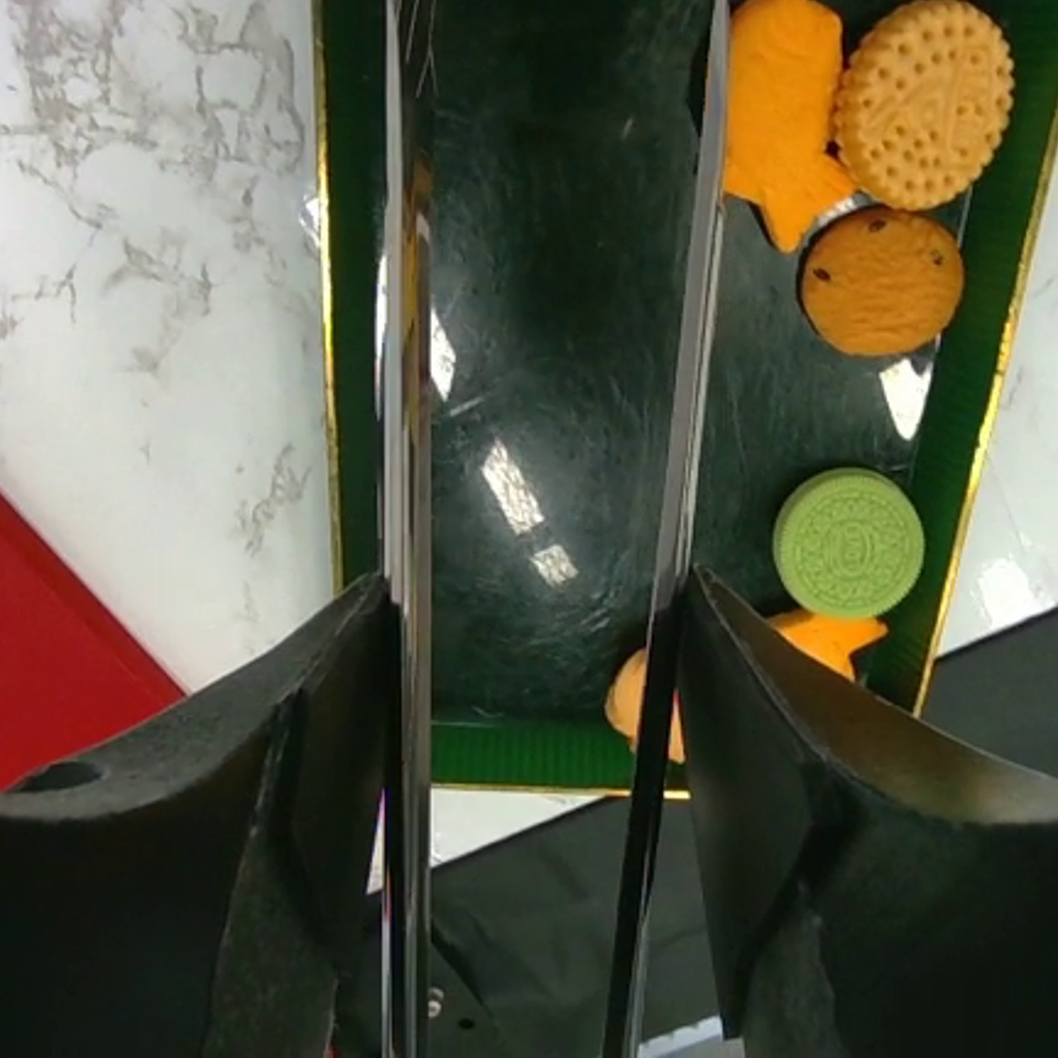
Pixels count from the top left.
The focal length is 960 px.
The answer for where the black tray at (x=530, y=251) is vertically in the image relative to the green cookie is up.
Carrying the black tray at (x=530, y=251) to the green cookie means a horizontal move to the right in the frame.
